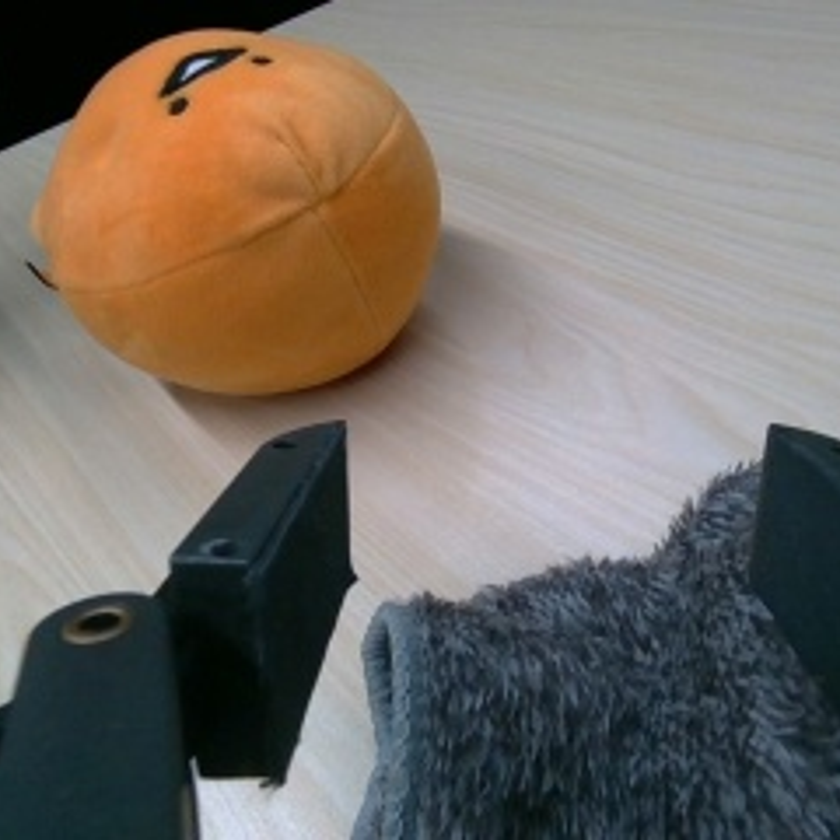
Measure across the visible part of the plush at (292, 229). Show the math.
Actual size ≈ 11.7 cm
Edge pixels: (57, 151), (428, 275)
Size in pixels = √((428 - 57)² + (275 - 151)²) = 391 px
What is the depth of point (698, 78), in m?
0.394
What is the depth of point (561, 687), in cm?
13.5
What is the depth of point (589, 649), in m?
0.143
